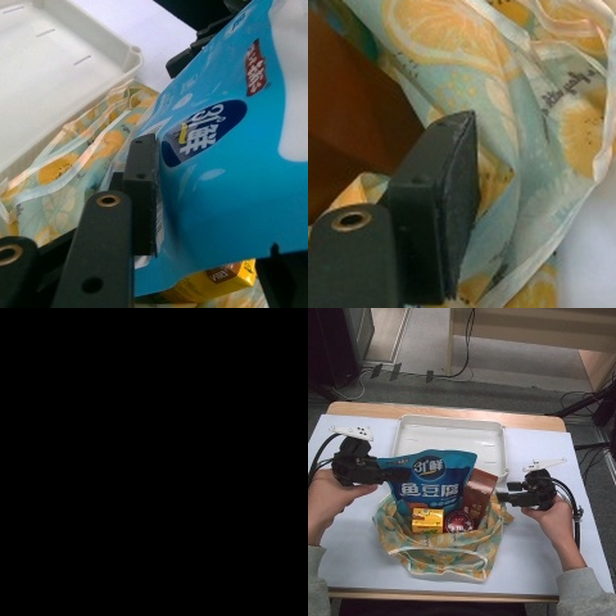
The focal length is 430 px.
The lemon-print bag at (511, 63) is how far from the camera? 12.9 centimeters
Tell me the distance from the camera to the spot at (439, 277). 7.7 centimeters
I'm wondering how far the lemon-print bag at (511, 63) is from the spot at (439, 277). 7.5 centimeters
does the spot at (457, 205) sit further than 5.7 centimeters away from the lens Yes
Does the spot at (320, 94) sit beyond the 20 centimeters mark from the camera? No
